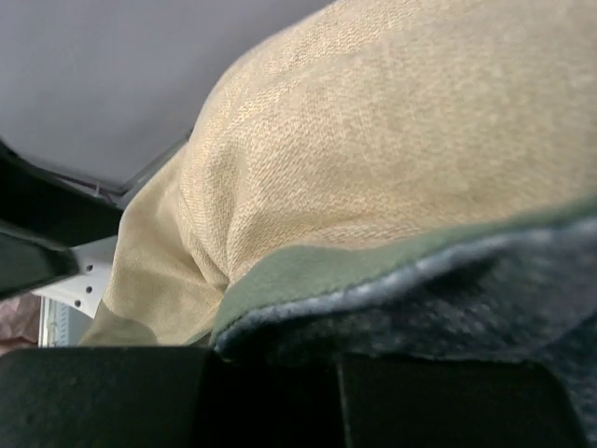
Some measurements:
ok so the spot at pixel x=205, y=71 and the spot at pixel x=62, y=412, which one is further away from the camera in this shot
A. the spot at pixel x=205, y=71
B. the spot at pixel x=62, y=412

A. the spot at pixel x=205, y=71

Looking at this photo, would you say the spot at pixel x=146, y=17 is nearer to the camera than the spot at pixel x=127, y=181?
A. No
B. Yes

B. Yes

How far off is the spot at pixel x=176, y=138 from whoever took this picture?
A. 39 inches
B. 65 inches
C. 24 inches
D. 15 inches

C. 24 inches

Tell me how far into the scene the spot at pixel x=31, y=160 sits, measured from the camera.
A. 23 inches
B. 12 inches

A. 23 inches

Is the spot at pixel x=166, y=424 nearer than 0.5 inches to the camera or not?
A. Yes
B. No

B. No

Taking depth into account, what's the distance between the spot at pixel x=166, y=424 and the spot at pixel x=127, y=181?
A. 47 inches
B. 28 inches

B. 28 inches

